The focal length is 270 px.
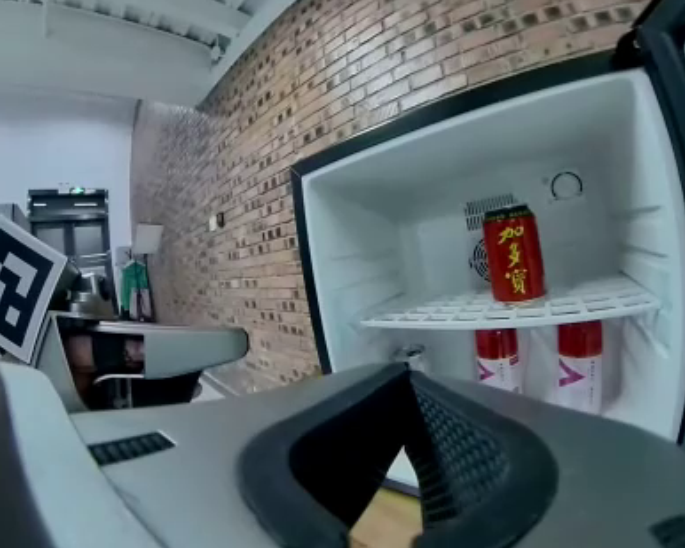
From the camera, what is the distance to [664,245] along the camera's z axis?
0.366ft

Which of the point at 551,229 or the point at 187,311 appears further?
the point at 187,311

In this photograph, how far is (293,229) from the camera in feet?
3.963

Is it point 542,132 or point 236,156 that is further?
point 236,156

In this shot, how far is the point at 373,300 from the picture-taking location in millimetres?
398

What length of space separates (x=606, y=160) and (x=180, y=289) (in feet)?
10.944

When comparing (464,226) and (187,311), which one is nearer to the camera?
(464,226)

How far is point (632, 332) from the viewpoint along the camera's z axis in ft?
0.665

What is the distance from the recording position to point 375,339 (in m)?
0.394

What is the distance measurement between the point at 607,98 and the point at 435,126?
0.155m

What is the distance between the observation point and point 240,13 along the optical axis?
1257 mm

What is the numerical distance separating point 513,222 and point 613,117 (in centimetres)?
14.7

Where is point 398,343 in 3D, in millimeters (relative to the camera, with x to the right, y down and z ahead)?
(85, 112, 422)

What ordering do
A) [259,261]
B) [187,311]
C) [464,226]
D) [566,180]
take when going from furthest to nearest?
1. [187,311]
2. [259,261]
3. [464,226]
4. [566,180]

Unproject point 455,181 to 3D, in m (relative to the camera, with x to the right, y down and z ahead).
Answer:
(0.174, -0.145, 0.378)

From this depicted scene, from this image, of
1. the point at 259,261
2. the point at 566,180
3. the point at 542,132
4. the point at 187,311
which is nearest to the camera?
the point at 542,132

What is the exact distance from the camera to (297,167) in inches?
13.45

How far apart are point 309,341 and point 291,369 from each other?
28.4 cm

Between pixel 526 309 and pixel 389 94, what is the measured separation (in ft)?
2.683

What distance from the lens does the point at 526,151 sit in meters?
0.254

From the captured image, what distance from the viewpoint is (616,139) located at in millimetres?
154

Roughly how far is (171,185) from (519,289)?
10.569ft

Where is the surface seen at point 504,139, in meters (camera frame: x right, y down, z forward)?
(0.164, -0.140, 0.220)
